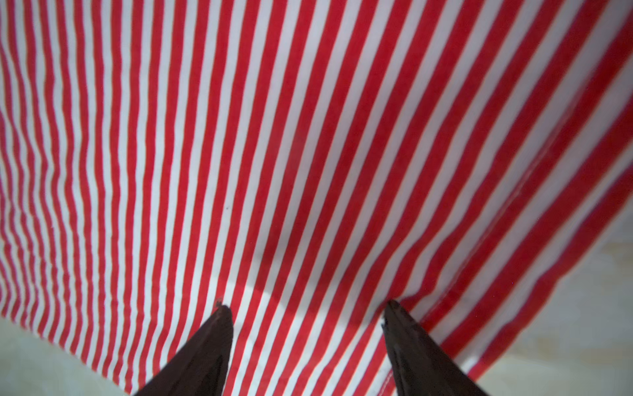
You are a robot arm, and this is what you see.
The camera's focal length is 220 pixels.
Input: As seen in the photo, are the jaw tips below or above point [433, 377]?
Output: Above
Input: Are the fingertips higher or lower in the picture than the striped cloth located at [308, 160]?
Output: Lower
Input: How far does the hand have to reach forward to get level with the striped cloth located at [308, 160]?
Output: Approximately 26 millimetres
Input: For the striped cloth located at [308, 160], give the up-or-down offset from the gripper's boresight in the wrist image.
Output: Up 58 millimetres
